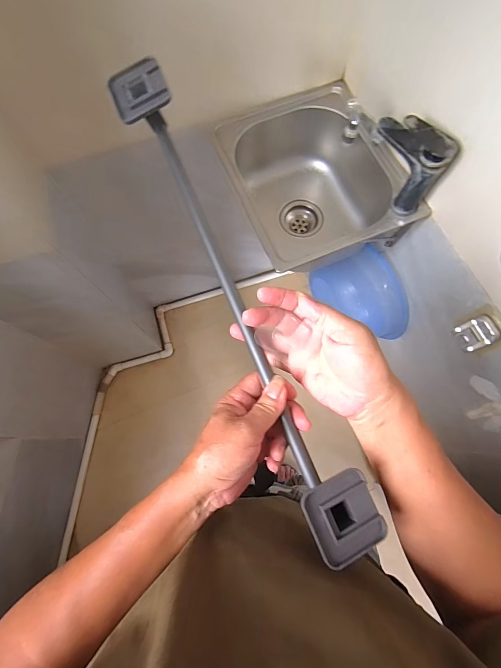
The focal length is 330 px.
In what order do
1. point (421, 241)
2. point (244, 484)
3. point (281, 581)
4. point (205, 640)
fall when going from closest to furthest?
point (205, 640), point (281, 581), point (244, 484), point (421, 241)

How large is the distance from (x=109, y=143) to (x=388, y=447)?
35.31 inches

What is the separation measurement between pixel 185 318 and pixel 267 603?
4.357 feet

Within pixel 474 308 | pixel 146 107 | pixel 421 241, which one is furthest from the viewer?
pixel 421 241

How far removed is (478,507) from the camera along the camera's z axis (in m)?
0.29

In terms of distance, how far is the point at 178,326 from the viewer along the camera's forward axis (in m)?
1.50

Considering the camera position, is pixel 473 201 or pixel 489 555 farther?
pixel 473 201

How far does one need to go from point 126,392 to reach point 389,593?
1328mm

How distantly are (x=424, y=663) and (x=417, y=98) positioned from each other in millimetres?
782

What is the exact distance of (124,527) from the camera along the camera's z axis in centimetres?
27.9

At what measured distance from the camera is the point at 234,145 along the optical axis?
2.323 ft

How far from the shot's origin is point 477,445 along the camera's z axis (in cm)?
84.9

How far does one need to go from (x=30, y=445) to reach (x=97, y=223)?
0.68m

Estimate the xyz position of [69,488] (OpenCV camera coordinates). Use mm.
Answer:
(-677, 578, 1245)

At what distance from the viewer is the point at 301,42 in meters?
0.71

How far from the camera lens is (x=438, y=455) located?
0.968ft

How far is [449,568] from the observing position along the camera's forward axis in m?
0.28

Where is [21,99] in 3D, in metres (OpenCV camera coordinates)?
(-0.433, -0.442, 0.628)

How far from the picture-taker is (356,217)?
817mm

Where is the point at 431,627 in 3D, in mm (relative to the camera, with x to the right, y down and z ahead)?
(126, 204, 231)

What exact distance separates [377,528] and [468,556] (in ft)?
0.26

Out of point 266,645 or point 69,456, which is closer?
point 266,645

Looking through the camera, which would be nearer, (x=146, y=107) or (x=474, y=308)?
(x=146, y=107)
